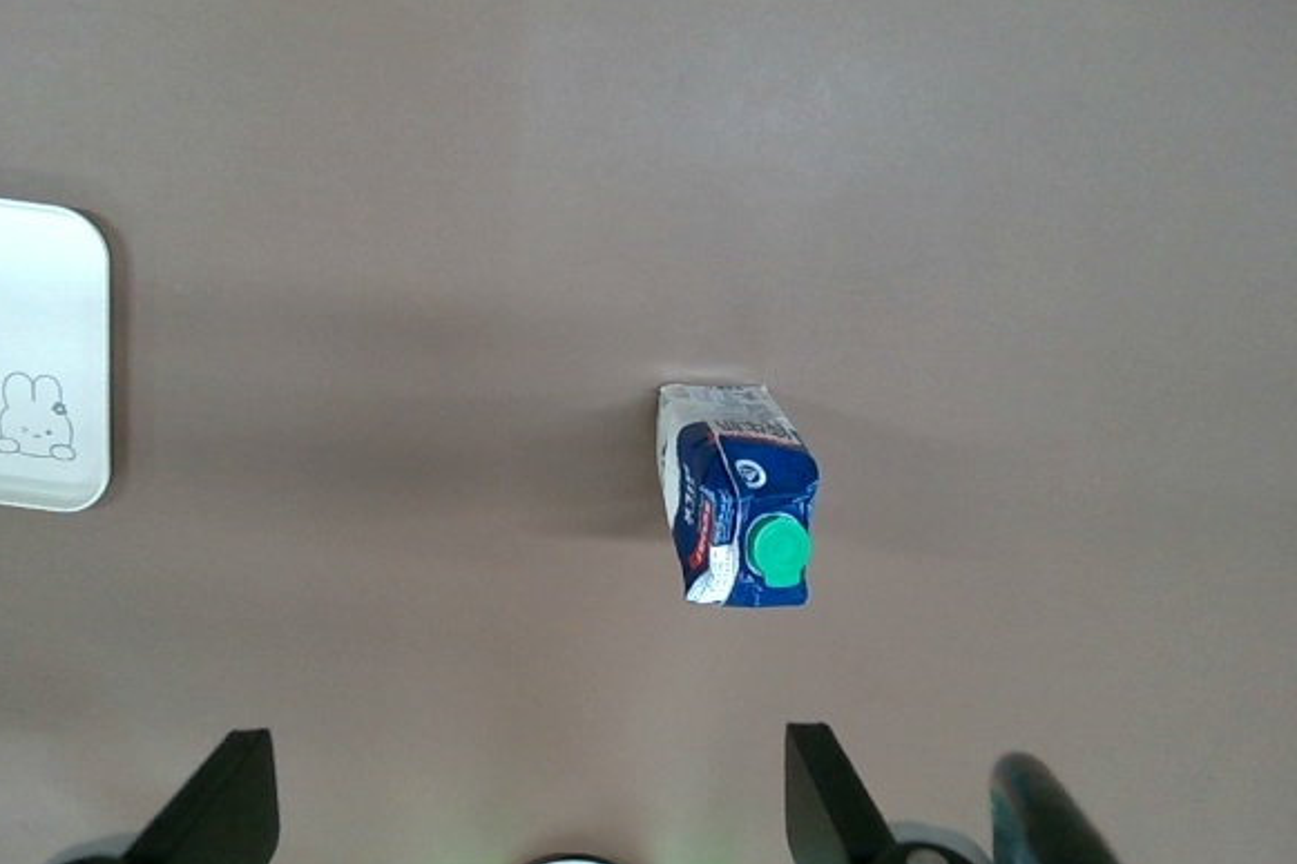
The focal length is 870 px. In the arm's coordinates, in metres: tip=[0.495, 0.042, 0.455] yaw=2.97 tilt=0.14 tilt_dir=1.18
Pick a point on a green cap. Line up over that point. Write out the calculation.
Green cap: pixel (777, 543)
Where the gripper would land: (585, 347)
Error right in the image ≈ 0.098 m
Error up in the image ≈ -0.063 m
Image right, in the arm's axes = (cos(yaw), sin(yaw)) = (cos(2.97), sin(2.97)) = (-0.985, 0.171)
Image up, in the arm's axes = (-sin(yaw), cos(yaw)) = (-0.171, -0.985)
Move = error right * image right + error up * image up = 0.098 * (-0.985, 0.171) + (-0.063) * (-0.171, -0.985) = (-0.086, 0.079) m
Goal = tip + move = (0.495, 0.042) + (-0.086, 0.079) = (0.409, 0.121) m
Distance to move = sqrt((-0.086)^2 + 0.079^2) = 0.117 m
Already lined up (within 0.02 m)? 0.117 >= 0.02, so no
